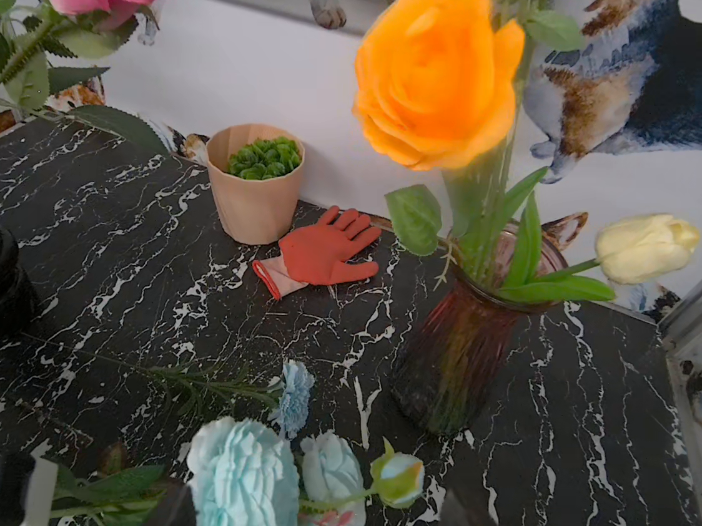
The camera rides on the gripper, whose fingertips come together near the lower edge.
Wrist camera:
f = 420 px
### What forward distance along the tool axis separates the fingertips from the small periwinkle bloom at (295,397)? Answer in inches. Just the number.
10.2

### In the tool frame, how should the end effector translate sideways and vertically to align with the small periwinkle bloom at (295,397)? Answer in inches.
left 1.1, down 8.2

